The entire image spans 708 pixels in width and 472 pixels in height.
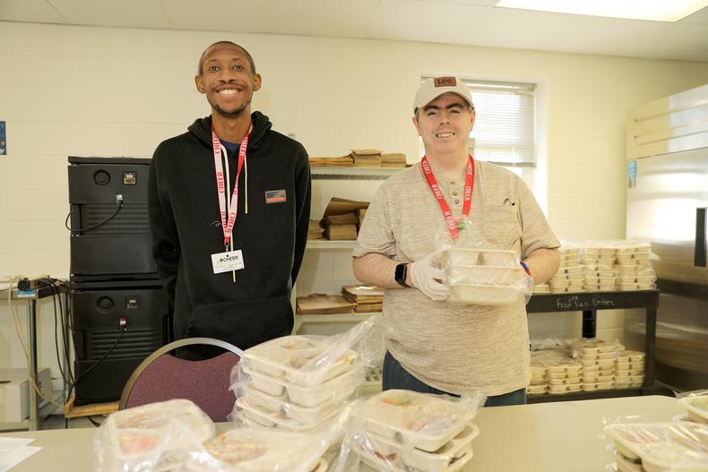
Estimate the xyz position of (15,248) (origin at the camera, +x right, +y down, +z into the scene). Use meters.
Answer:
(-2.39, 0.09, 3.11)

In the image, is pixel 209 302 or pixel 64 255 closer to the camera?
pixel 209 302

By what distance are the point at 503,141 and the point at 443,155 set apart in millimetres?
2518

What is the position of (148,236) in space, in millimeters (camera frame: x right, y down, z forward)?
(-1249, 0, 2680)

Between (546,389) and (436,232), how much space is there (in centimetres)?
228

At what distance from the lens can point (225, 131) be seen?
6.18ft

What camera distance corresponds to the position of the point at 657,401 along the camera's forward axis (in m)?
1.35

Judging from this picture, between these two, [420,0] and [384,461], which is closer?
[384,461]

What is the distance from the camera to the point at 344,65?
339 cm

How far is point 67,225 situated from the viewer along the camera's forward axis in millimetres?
3131

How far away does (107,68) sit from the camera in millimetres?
3166

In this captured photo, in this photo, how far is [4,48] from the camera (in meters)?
3.06

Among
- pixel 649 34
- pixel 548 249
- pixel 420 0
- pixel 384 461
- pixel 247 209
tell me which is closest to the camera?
pixel 384 461

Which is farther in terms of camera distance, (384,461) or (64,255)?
(64,255)

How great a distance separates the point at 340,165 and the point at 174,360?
1691 millimetres

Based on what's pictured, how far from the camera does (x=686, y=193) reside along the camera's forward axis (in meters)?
3.18

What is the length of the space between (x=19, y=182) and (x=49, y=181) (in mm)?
196

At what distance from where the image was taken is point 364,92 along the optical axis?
3426mm

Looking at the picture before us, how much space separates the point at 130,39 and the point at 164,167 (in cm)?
196

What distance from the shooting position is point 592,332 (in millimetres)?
3525

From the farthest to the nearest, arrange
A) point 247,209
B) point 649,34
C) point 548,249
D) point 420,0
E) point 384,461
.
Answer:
point 649,34
point 420,0
point 247,209
point 548,249
point 384,461

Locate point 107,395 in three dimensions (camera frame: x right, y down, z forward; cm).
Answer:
(-151, 97, 269)

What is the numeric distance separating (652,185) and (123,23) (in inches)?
162
